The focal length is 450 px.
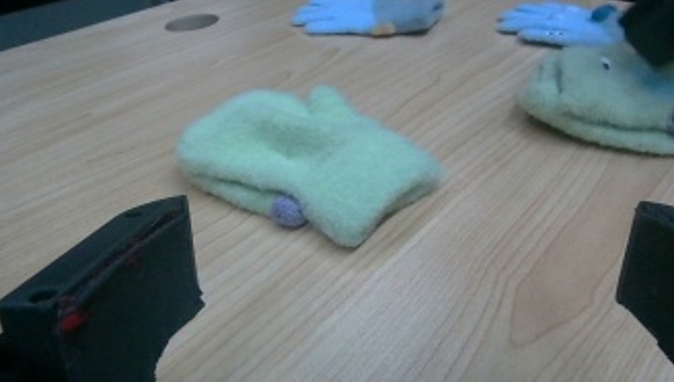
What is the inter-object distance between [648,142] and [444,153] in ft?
0.317

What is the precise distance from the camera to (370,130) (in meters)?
0.204

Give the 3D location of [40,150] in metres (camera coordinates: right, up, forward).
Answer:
(-0.167, 0.023, 0.260)

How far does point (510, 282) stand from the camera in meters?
0.155

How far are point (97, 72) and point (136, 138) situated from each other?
126mm

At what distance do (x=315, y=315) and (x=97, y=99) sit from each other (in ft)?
0.797

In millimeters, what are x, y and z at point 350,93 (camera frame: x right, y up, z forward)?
(9, 62, 284)

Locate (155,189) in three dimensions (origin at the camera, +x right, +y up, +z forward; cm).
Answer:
(-8.7, 0.0, 22.0)

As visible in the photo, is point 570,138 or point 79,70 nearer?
point 570,138

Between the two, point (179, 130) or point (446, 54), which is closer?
point (179, 130)

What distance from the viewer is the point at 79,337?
6.4cm

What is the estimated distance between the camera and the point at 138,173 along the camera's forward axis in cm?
23.3

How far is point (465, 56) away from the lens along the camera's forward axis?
313 mm

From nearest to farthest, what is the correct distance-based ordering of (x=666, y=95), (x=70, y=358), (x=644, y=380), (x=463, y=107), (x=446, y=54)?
(x=70, y=358) → (x=644, y=380) → (x=666, y=95) → (x=463, y=107) → (x=446, y=54)

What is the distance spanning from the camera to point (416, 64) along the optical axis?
0.308m

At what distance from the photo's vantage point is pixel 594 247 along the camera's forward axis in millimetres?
164

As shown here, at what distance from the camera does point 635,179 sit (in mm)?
193

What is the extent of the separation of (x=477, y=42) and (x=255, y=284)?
0.260m

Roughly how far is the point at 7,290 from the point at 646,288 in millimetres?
210

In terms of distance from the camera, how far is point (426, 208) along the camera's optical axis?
7.53 inches

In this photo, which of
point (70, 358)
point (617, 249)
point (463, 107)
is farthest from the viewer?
point (463, 107)

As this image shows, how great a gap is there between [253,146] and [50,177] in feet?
0.380

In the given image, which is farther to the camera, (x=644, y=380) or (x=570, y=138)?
(x=570, y=138)
